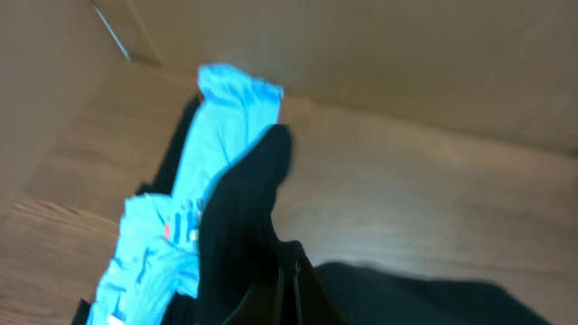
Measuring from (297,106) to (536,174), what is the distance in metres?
0.519

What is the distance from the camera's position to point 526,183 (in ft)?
1.934

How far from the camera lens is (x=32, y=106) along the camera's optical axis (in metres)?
0.542

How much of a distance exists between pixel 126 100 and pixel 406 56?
1.957 ft

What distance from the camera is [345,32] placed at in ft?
1.620

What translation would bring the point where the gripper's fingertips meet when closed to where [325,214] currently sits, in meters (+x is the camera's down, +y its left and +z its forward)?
(0.063, -0.068, 0.459)

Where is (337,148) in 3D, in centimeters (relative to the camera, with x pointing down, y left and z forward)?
(-3.1, -9.9, 61.9)

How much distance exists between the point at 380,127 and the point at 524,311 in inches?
16.16

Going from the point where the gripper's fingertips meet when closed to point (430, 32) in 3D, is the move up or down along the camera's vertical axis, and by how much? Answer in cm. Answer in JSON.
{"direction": "up", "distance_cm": 23.8}

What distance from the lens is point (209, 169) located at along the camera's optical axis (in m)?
0.563

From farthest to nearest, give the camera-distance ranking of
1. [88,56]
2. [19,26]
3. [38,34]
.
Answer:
[88,56], [38,34], [19,26]

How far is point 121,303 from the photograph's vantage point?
44.9 centimetres

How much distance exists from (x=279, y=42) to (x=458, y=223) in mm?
480

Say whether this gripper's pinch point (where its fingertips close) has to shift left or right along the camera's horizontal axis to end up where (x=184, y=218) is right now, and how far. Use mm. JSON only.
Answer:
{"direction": "left", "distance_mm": 183}

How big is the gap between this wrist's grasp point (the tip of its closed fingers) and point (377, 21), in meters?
0.468

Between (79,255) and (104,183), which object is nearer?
(79,255)

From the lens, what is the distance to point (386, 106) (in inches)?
25.03

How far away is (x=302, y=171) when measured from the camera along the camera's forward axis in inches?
23.37

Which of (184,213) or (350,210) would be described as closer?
(184,213)

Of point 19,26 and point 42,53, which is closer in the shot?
point 19,26

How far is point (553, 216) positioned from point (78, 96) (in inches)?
39.45

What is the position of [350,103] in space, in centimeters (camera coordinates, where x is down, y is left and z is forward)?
(-13.3, -13.5, 65.3)

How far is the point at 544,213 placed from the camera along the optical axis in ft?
1.843

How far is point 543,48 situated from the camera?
17.14 inches

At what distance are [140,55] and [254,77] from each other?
0.292 meters

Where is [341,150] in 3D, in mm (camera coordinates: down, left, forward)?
(-27, -108, 617)

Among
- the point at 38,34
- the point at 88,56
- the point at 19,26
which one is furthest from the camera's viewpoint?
the point at 88,56
